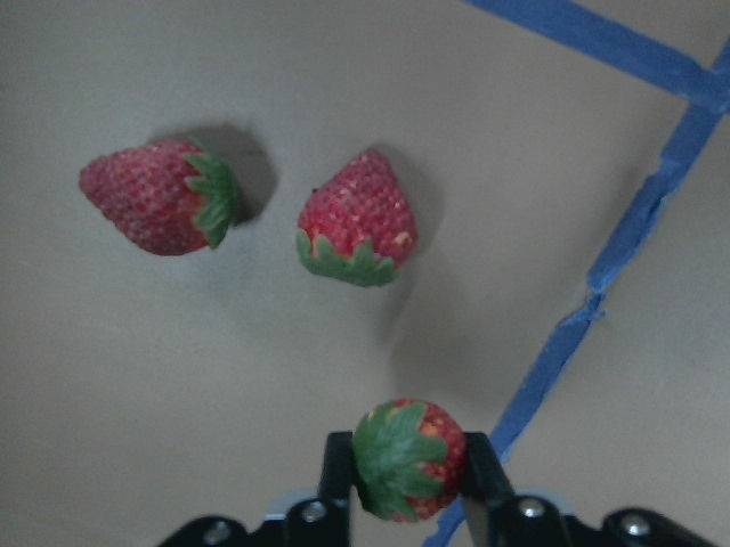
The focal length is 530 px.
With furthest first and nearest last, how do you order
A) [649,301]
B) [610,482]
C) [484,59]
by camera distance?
[610,482] → [649,301] → [484,59]

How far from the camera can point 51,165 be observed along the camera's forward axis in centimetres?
15.9

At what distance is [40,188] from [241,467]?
11.7 centimetres

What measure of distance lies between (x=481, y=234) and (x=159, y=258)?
0.101 metres

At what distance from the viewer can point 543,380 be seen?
17.4 cm

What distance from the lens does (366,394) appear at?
0.593ft

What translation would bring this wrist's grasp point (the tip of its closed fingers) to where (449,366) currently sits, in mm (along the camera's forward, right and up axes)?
(14, 15, 28)

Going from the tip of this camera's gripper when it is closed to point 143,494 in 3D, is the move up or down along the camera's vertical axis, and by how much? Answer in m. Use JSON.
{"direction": "down", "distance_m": 0.027}

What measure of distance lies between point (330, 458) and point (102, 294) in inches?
3.69

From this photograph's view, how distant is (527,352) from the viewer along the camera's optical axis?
17.1 centimetres

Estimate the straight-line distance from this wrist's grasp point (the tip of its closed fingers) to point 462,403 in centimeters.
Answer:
3.1

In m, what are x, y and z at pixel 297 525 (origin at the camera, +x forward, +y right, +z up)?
(0.109, -0.014, -0.052)

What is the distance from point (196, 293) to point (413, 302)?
0.070 meters

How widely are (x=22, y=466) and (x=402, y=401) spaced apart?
0.528 feet

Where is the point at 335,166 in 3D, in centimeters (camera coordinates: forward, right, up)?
(15.3, -0.9, 3.1)

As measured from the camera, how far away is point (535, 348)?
170 millimetres

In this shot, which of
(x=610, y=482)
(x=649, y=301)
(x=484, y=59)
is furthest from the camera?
(x=610, y=482)

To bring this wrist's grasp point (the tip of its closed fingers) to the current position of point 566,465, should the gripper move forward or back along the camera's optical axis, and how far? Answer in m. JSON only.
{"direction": "forward", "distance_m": 0.025}

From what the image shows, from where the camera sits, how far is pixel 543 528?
10.6 cm

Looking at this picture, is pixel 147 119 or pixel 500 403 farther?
pixel 500 403

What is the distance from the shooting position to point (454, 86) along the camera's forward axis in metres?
0.143

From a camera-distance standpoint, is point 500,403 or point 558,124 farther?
point 500,403

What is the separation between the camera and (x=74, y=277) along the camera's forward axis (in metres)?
0.172

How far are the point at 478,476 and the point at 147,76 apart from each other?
0.455ft

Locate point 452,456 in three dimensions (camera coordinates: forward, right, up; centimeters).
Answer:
(13.2, 2.1, -4.5)

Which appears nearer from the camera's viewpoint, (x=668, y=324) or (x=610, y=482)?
(x=668, y=324)

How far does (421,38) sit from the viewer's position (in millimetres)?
139
